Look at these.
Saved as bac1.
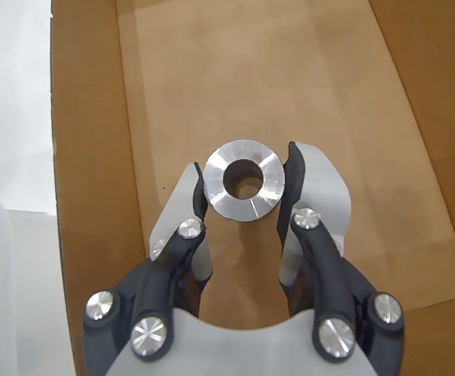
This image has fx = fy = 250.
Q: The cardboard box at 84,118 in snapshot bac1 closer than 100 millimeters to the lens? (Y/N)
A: N
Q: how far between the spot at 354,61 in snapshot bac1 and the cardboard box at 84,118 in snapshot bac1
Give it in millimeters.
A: I get 183 millimeters.
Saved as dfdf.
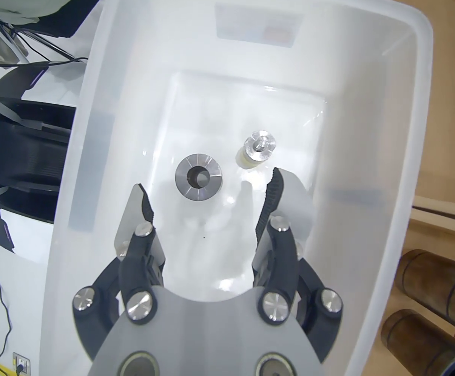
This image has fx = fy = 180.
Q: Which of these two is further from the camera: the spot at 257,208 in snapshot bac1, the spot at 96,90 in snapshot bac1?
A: The spot at 96,90 in snapshot bac1 is deeper.
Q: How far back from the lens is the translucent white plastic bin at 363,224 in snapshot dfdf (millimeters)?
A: Around 116 millimeters.
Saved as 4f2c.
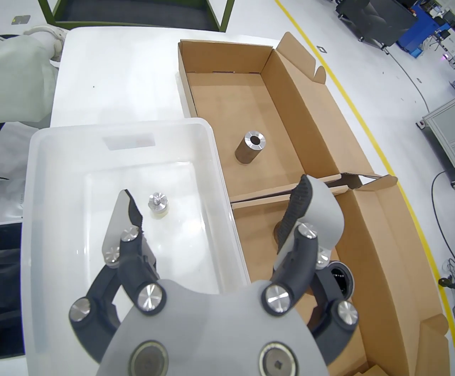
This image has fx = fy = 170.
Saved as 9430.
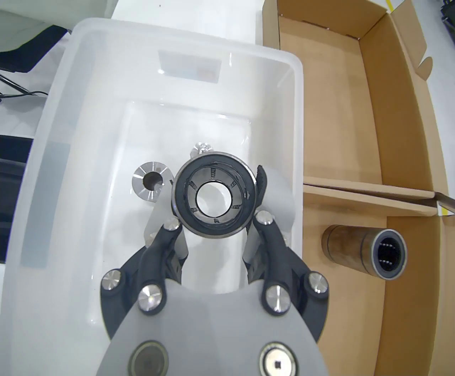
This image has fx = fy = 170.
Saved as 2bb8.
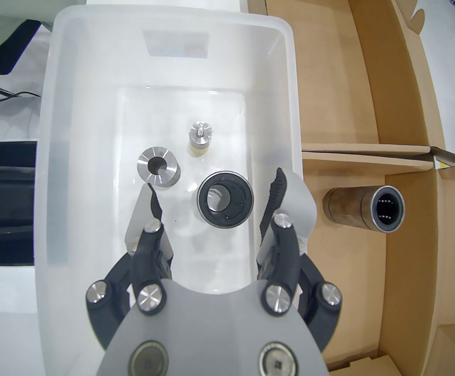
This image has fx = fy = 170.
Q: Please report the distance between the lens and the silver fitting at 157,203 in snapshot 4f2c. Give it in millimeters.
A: Its depth is about 217 millimeters.
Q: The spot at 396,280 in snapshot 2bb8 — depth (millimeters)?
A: That's 232 millimeters.
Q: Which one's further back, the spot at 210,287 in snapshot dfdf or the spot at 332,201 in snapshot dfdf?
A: The spot at 210,287 in snapshot dfdf is deeper.
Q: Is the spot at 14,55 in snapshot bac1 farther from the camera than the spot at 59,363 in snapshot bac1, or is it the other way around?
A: The spot at 14,55 in snapshot bac1 is more distant.
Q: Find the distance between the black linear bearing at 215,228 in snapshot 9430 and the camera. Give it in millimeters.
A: Its depth is about 106 millimeters.
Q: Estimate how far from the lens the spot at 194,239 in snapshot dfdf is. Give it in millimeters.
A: It's roughly 194 millimeters from the lens.
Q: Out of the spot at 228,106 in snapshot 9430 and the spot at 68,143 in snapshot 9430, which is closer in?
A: The closer one is the spot at 68,143 in snapshot 9430.
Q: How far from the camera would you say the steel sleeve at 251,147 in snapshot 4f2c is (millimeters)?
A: 278 millimeters or so.
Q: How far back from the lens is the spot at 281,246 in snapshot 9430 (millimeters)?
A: 76 millimeters from the camera.
